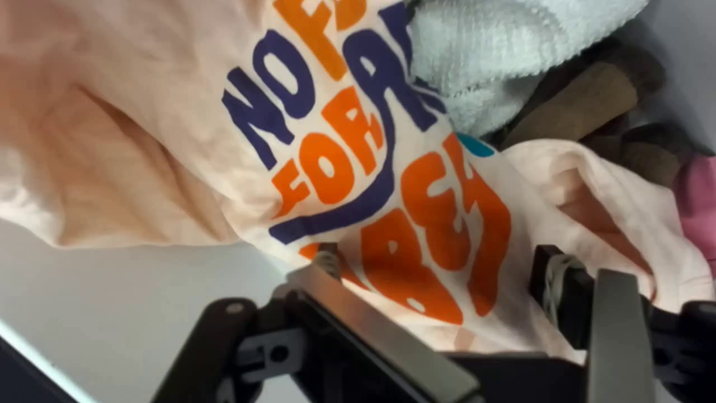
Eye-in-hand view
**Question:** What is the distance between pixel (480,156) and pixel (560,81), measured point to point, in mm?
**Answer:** 76 millimeters

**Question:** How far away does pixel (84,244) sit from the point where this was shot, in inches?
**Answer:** 7.0 inches

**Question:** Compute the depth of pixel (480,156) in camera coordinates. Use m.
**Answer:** 0.168 meters

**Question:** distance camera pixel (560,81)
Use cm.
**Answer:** 20.6 centimeters

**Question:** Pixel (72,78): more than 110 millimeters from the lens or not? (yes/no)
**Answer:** yes

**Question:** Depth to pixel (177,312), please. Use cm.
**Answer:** 22.5 centimeters

